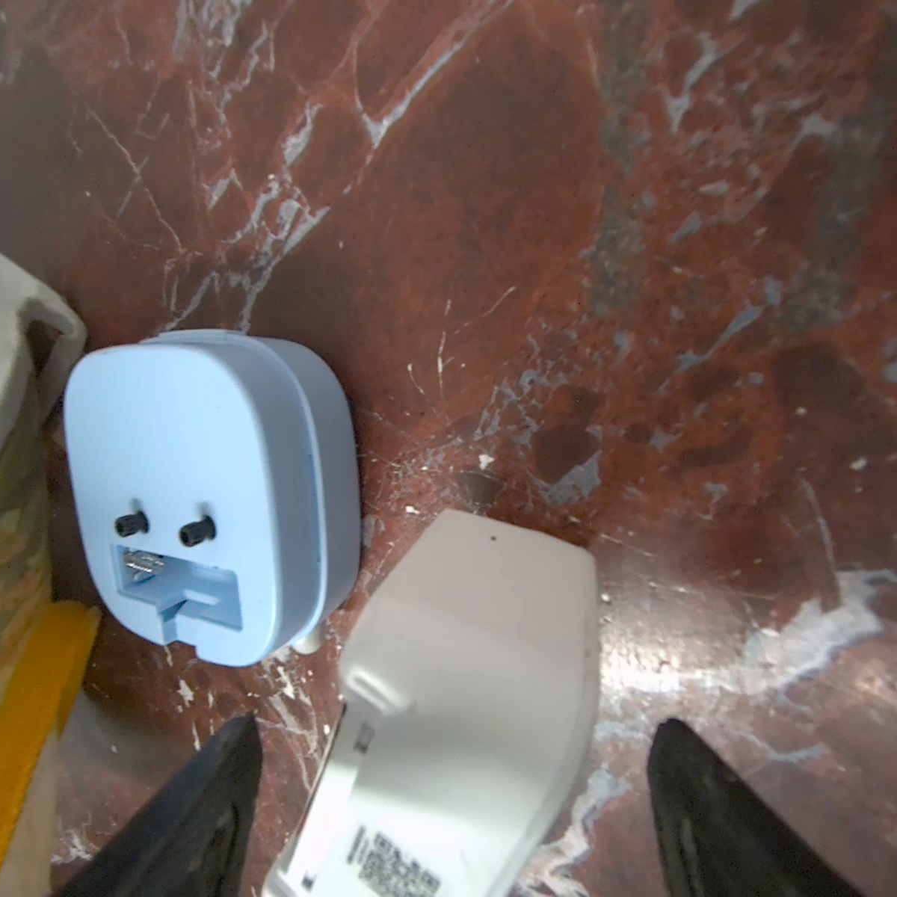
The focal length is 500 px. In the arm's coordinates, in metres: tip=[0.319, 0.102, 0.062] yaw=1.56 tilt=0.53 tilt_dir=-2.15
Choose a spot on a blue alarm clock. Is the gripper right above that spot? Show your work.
Blue alarm clock: at (207, 498)
Spot straight below the gripper: (539, 607)
Gap right in the image: about -0.081 m
Gap up in the image: about 0.030 m
Image right, in the arm's axes = (cos(yaw), sin(yaw)) = (cos(1.56), sin(1.56)) = (0.011, 1.000)
Image up, in the arm's axes = (-sin(yaw), cos(yaw)) = (-1.000, 0.011)
Move = gap right * image right + gap up * image up = -0.081 * (0.011, 1.000) + 0.030 * (-1.000, 0.011) = (-0.031, -0.081) m
New position = tip + move = (0.319, 0.102) + (-0.031, -0.081) = (0.288, 0.021) m
Distance to move = sqrt((-0.031)^2 + (-0.081)^2) = 0.087 m
Lined up (within 0.02 m)? 0.087 >= 0.02, so no
